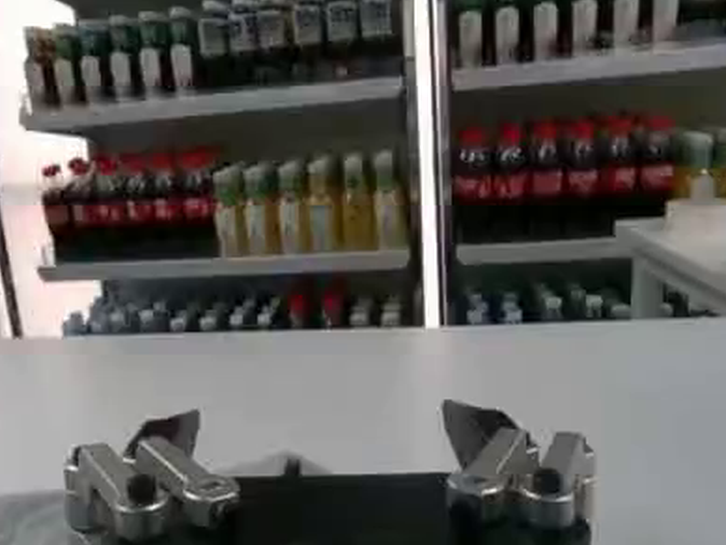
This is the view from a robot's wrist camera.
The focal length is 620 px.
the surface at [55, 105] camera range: 1.41 m
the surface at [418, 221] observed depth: 1.23 m
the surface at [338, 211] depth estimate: 1.36 m
